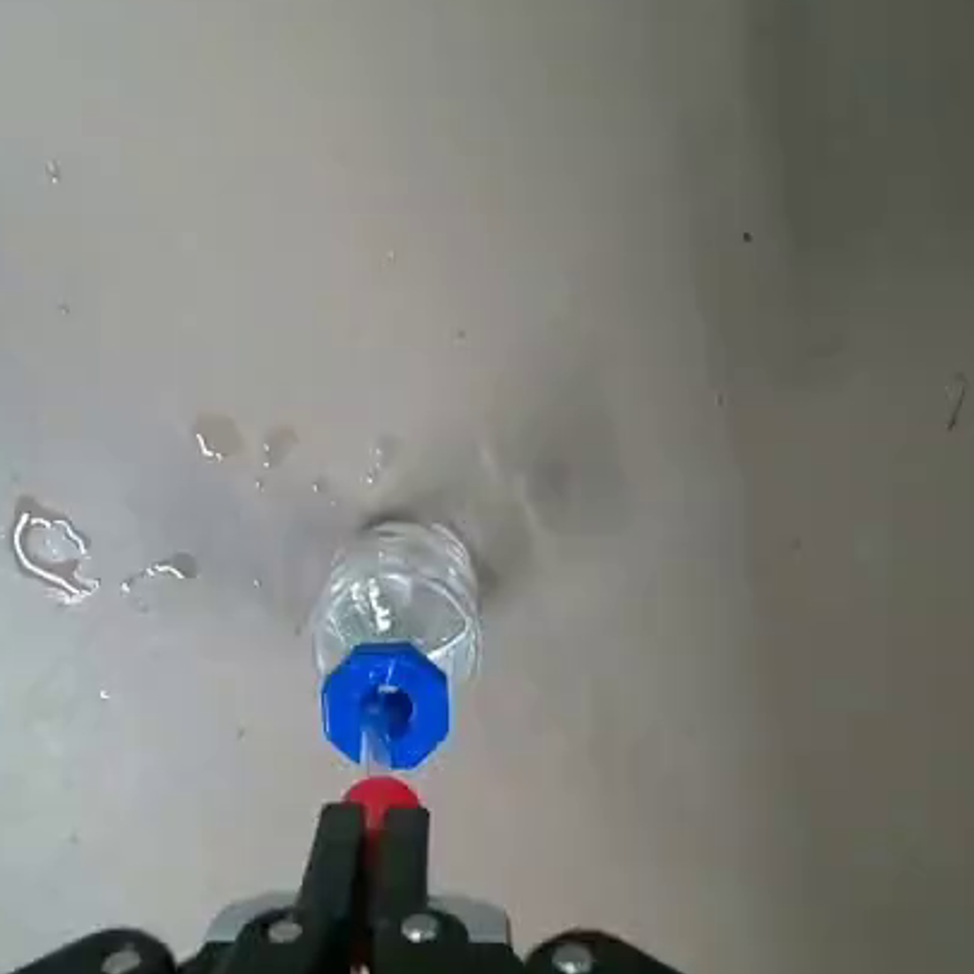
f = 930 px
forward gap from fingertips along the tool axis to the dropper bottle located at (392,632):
119 mm.
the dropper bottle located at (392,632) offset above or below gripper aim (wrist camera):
10 mm up.
